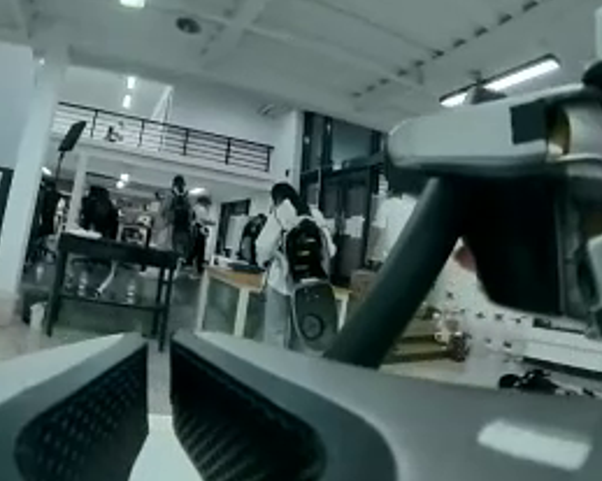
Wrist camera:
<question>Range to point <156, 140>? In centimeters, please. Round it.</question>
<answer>Around 567 cm</answer>
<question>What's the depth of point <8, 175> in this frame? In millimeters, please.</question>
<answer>Around 2508 mm</answer>
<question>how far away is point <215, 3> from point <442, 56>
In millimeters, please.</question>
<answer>Around 2148 mm</answer>
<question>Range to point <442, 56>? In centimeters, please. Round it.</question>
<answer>Around 317 cm</answer>
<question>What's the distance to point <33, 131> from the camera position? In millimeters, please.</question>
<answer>Around 2302 mm</answer>
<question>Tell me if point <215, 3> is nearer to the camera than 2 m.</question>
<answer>Nope</answer>
